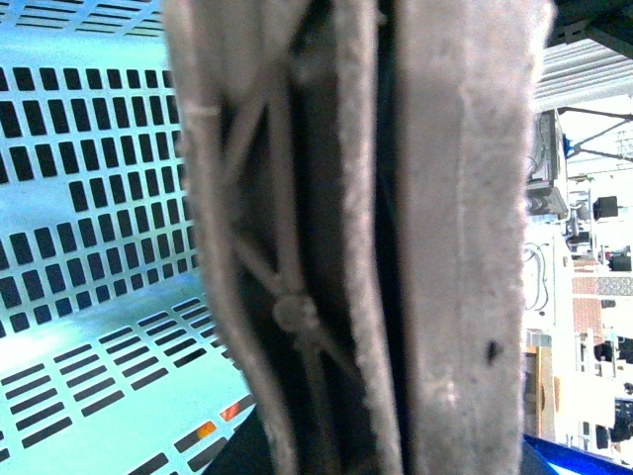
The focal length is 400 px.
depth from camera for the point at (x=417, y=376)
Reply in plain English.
Roughly 2.2 inches from the viewpoint.
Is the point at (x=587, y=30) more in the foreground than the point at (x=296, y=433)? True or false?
false
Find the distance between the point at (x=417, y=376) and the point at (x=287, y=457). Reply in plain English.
Around 0.9 inches, point to point.
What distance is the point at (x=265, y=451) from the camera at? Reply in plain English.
I'd say 2.3 inches.
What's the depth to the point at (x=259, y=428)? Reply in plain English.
The point at (x=259, y=428) sits about 2.4 inches away.
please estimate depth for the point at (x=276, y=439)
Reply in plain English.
About 2.3 inches.
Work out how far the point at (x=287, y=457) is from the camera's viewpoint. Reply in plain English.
About 2.2 inches.
